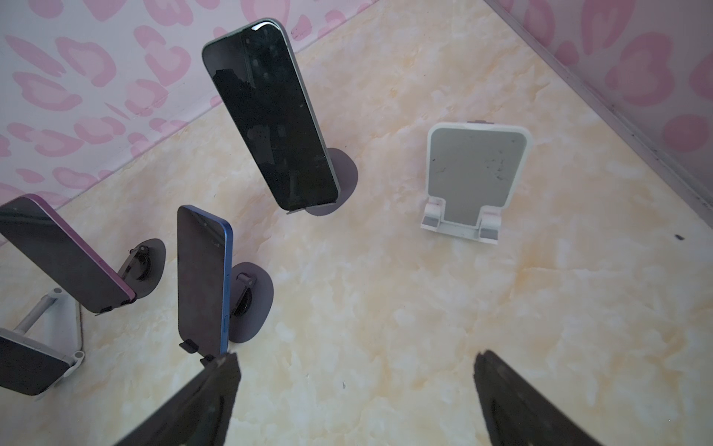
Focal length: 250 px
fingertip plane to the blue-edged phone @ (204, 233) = 14.2 centimeters.
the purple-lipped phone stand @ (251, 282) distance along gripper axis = 17.3 centimeters.
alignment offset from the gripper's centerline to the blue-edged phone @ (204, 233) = 13.5 centimeters to the left, 2.3 centimeters down.
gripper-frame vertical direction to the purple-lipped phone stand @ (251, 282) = Down.
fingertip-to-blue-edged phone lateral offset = 13.5 centimeters to the left.
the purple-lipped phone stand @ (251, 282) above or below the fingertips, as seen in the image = Above.
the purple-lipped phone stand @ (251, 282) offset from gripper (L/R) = 11.8 centimeters to the left.
